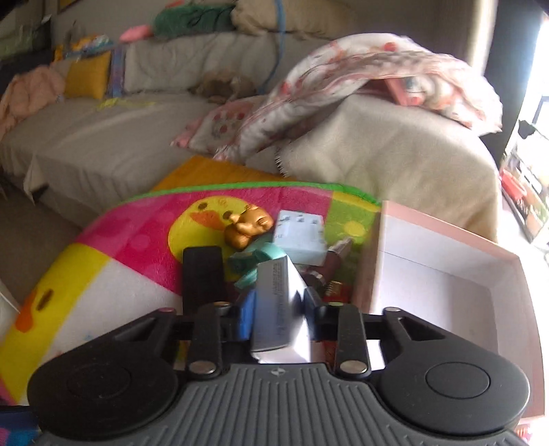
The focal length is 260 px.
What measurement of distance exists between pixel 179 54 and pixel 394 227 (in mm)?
1100

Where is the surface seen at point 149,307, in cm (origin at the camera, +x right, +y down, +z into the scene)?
(-11.4, 6.7, 19.8)

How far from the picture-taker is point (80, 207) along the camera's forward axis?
66.3 cm

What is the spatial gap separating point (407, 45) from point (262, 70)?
2.080 ft

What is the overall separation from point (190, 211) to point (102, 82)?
125.5 centimetres

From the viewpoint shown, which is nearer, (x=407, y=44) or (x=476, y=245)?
(x=476, y=245)

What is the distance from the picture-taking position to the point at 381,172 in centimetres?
32.9

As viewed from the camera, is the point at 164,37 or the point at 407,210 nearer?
the point at 407,210

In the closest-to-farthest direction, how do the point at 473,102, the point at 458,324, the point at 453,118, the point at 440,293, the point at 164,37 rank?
the point at 458,324 → the point at 440,293 → the point at 473,102 → the point at 453,118 → the point at 164,37

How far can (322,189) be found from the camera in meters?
0.350

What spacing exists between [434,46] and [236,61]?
72.2cm

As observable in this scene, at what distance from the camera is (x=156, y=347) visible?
0.206ft

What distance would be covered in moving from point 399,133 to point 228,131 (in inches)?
16.40

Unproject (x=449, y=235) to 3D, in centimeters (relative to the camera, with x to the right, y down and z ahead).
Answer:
(18.0, 0.4, 22.7)

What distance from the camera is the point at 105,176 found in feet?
1.698

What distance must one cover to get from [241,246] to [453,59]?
15.82 inches

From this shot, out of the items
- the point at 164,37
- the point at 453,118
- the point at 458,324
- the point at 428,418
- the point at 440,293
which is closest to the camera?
the point at 428,418

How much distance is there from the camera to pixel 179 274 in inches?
9.03

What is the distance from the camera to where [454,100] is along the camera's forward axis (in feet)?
0.895

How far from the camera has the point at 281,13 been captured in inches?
25.62

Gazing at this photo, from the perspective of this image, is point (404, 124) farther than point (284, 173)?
No

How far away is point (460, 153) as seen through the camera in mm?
265

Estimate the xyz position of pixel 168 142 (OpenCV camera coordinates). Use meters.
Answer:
(-0.275, -0.223, 0.573)
